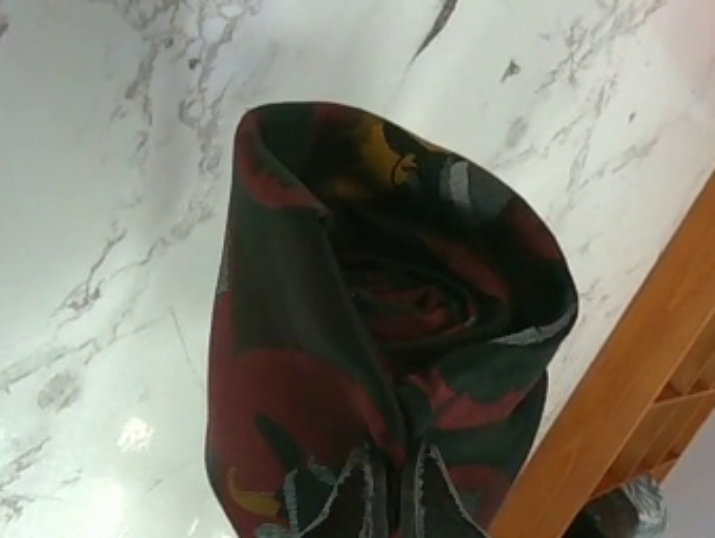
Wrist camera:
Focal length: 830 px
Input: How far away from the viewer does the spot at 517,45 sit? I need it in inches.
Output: 11.7 inches
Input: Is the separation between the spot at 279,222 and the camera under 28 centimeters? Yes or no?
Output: yes
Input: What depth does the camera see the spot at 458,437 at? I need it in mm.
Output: 148 millimeters
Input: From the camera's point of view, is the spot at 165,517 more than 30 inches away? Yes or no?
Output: no
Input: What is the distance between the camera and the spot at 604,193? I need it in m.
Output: 0.418 meters
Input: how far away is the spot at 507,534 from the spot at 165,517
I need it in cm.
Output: 35.5 centimeters
